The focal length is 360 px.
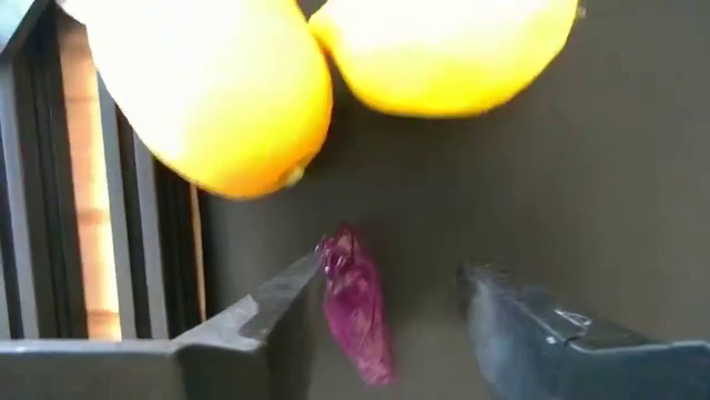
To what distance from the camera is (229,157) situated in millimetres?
83

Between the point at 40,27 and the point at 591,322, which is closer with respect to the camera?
the point at 591,322

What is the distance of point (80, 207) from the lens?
0.15m

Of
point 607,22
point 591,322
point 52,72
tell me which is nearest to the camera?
point 591,322

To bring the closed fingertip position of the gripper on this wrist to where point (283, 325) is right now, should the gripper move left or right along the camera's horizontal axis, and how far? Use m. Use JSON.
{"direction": "left", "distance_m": 0.024}

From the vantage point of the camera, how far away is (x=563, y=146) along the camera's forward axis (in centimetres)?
11.4

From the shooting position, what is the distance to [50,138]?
0.469 ft

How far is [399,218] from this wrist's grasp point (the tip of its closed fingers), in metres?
0.02

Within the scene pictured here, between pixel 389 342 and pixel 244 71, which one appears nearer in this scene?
pixel 244 71

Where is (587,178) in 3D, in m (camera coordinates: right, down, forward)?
(0.073, -0.008, 0.113)

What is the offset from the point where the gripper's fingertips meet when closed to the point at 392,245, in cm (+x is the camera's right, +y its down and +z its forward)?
(0.2, -0.5, 1.5)

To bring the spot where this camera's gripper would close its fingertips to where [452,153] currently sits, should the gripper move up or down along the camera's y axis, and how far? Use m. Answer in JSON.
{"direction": "up", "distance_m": 0.036}

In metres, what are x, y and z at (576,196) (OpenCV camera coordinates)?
(0.070, -0.003, 0.114)

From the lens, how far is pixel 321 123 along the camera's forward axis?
9.0 cm

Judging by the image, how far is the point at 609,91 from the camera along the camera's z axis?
0.11 meters

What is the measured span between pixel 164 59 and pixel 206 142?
20 millimetres

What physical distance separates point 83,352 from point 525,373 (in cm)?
7.1

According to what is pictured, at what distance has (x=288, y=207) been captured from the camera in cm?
13.0

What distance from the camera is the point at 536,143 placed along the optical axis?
0.12m

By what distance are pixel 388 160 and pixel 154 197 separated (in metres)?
0.09

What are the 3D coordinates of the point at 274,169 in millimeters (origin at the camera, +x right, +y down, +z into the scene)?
(-21, -9, 89)

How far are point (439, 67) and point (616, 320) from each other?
0.325ft

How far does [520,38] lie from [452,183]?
5.1 cm

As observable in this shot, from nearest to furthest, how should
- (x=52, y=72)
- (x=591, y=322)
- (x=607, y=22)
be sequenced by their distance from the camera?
(x=591, y=322) → (x=607, y=22) → (x=52, y=72)

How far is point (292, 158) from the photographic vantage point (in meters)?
0.09

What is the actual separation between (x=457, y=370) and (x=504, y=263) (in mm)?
40

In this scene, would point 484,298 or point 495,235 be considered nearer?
point 484,298
